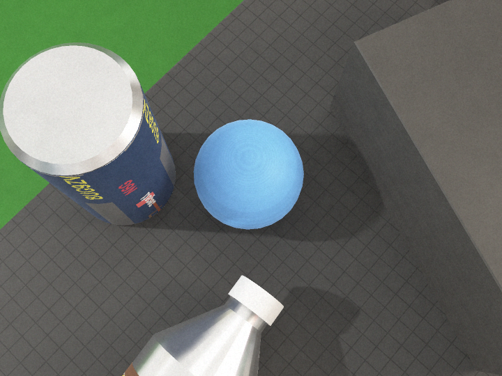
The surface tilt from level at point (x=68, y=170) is 45°.
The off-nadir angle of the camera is 15°.
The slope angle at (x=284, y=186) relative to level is 48°.
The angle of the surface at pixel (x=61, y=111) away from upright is 90°.
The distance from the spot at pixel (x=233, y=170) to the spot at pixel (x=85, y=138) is 0.09 m.
